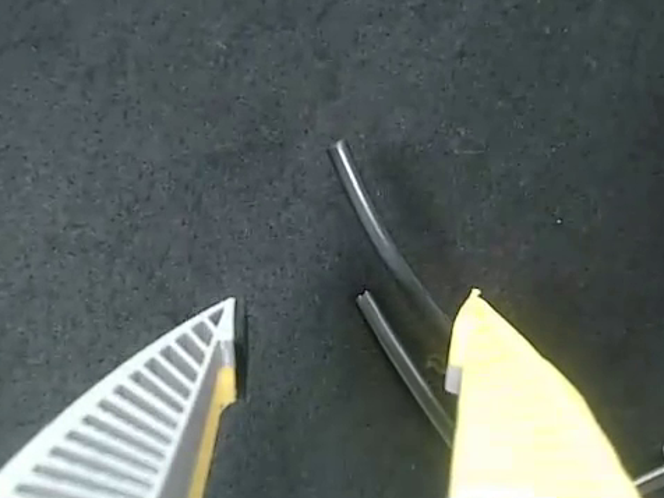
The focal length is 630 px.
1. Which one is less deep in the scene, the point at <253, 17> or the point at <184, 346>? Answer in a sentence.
The point at <184, 346> is closer.
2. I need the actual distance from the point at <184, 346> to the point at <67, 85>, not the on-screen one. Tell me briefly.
90 millimetres
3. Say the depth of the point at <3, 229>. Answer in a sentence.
The depth is 164 millimetres.
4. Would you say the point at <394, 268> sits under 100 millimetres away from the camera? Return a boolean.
False
